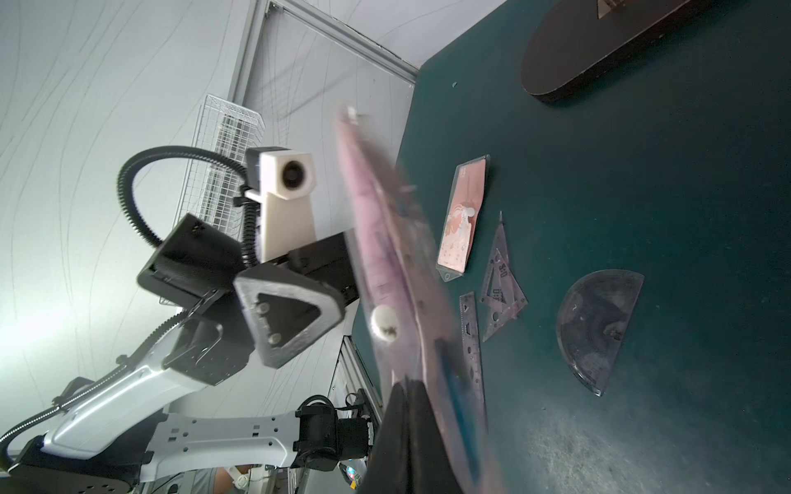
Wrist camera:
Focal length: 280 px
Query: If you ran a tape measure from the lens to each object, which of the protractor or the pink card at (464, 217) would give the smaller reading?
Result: the protractor
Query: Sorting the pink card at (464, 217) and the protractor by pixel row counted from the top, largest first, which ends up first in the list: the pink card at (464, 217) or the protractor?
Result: the protractor
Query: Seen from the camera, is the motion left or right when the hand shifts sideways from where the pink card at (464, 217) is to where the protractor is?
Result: right
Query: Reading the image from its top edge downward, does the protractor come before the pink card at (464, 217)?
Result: no
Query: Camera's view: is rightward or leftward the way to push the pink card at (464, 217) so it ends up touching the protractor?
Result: rightward
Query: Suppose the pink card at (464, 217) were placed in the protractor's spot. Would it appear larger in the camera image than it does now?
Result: yes
